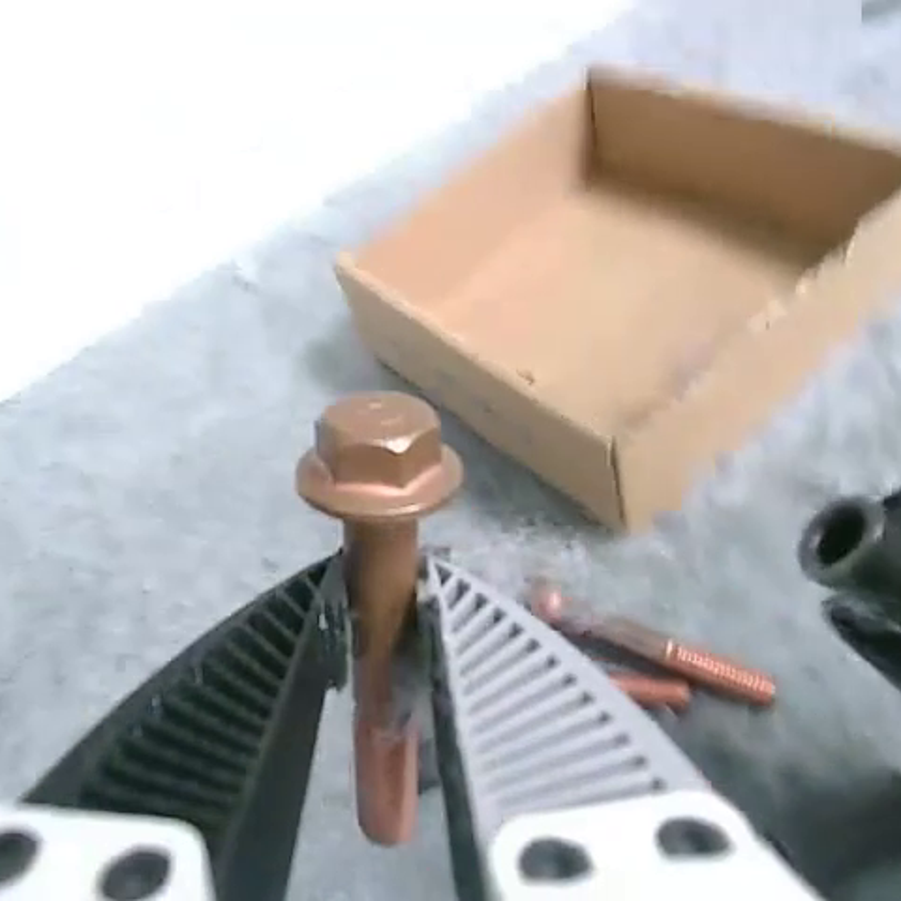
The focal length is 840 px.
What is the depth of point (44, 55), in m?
0.377
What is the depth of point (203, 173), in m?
0.441
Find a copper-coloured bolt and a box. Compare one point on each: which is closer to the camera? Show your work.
Copper-coloured bolt: at (378, 468), depth ≈ 10.4 cm
Box: at (626, 282), depth ≈ 36.4 cm
Comparison: 10.4 < 36.4
Closer to the camera: copper-coloured bolt
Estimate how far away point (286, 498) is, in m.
0.345
